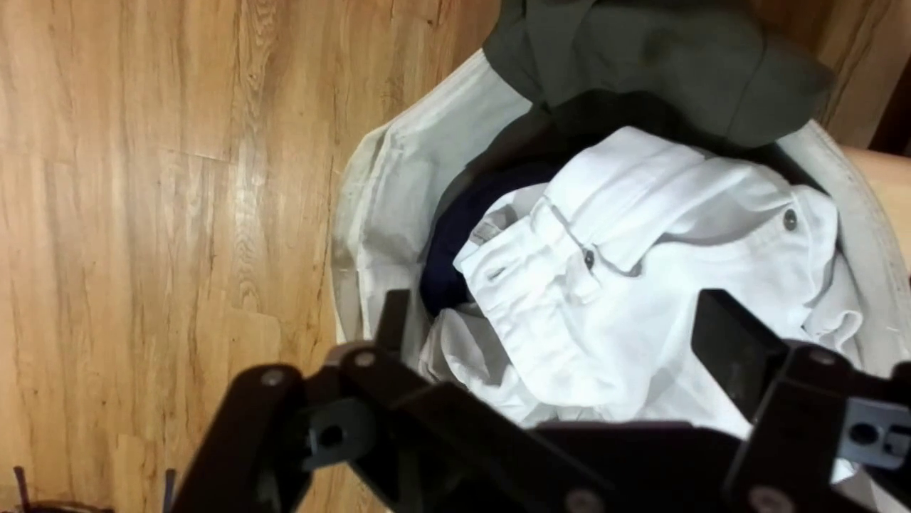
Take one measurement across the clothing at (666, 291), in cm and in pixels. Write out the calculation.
Real span ~ 17.1 cm
Opposite edges: (523, 381), (822, 194)
Apparent span = sqrt((822 - 523)**2 + (381 - 194)**2) = 353 px
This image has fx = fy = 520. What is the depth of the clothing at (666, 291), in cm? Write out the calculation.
Distance from the camera = focal length * real span / apparent span = 520 * 17.1 / 353 = 25.2 cm
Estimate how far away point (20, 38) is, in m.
1.031
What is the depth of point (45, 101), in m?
1.066
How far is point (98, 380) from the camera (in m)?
1.275
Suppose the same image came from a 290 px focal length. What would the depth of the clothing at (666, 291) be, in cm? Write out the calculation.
Distance from the camera = focal length * real span / apparent span = 290 * 17.1 / 353 = 14.0 cm
